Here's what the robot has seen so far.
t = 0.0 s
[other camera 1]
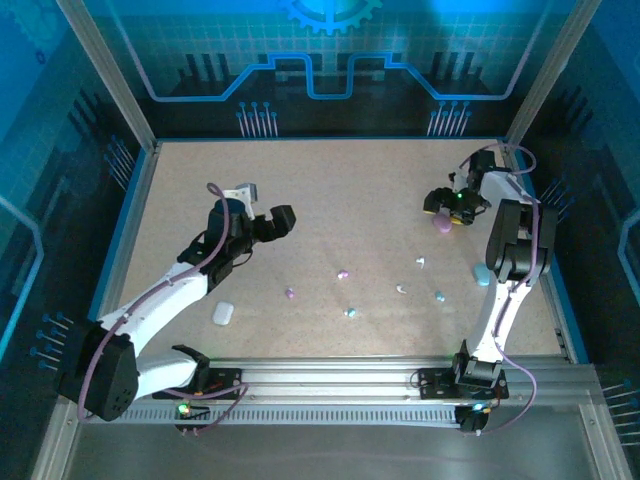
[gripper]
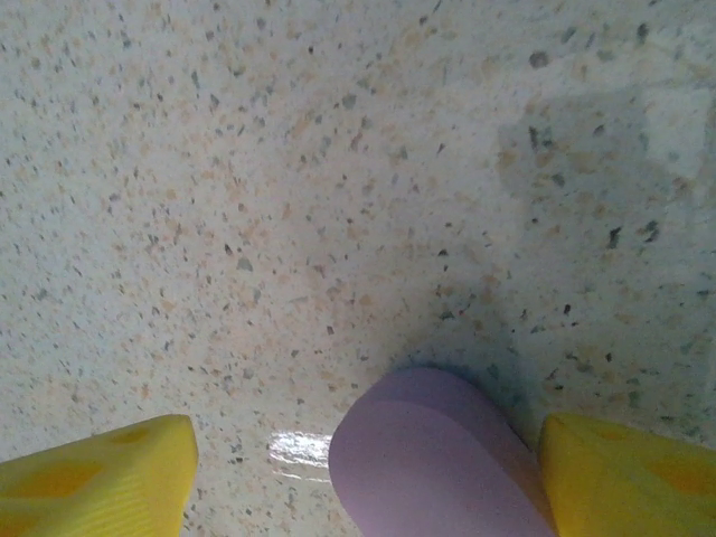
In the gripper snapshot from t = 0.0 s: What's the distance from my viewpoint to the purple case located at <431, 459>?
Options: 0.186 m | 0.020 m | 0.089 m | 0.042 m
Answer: 0.089 m
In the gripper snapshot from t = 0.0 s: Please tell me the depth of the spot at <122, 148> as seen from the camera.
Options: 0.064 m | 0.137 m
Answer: 0.137 m
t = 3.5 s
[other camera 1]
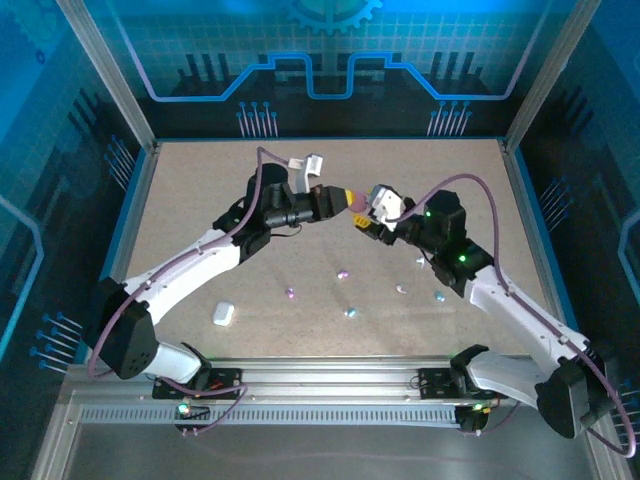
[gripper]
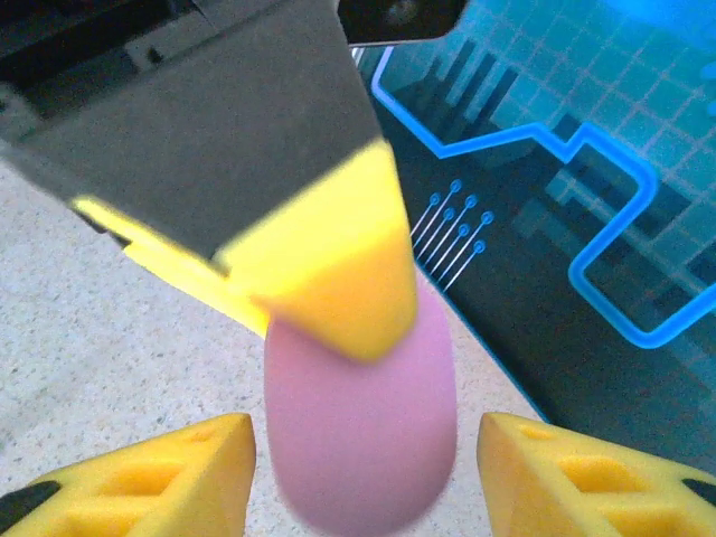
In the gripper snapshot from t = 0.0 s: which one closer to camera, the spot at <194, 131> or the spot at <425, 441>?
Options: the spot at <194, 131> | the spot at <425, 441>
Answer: the spot at <425, 441>
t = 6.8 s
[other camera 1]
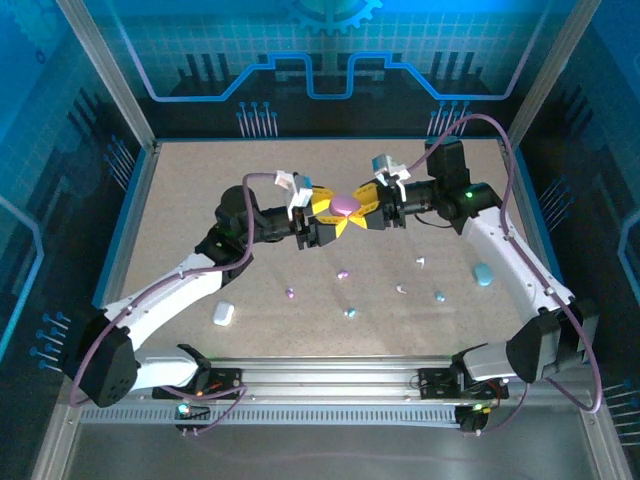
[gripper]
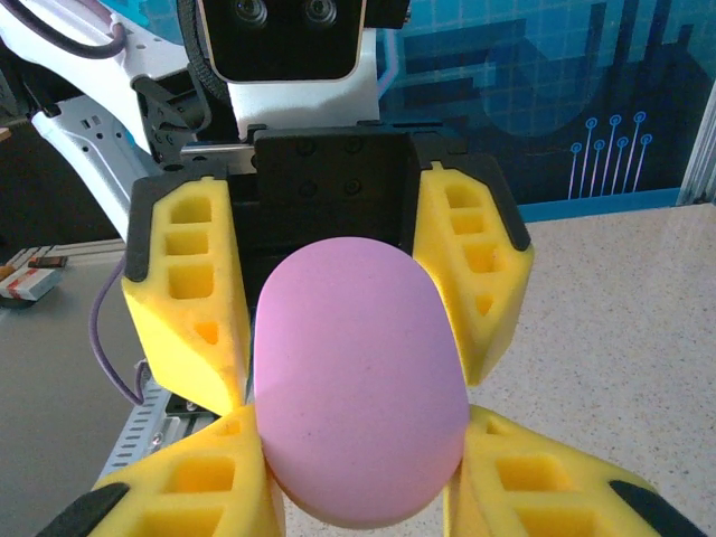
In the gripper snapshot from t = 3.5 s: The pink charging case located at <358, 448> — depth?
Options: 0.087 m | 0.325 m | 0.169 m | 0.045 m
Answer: 0.087 m
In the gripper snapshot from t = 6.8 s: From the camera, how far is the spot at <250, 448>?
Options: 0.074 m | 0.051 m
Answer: 0.074 m
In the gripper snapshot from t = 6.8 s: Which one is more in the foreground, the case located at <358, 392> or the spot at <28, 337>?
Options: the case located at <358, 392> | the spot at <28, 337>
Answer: the case located at <358, 392>
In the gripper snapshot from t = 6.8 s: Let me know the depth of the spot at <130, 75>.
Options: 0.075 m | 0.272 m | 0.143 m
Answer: 0.272 m
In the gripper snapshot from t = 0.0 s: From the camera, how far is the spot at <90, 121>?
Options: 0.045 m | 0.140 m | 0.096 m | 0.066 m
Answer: 0.140 m
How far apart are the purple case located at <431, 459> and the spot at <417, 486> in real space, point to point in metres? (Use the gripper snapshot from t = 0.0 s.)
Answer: 0.007 m
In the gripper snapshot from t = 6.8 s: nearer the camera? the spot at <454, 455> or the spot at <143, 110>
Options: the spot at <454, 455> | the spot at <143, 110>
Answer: the spot at <454, 455>
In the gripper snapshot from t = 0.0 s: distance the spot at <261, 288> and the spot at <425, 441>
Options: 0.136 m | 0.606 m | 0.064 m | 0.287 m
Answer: 0.064 m
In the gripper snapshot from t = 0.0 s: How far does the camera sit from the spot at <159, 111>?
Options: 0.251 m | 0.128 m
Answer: 0.128 m
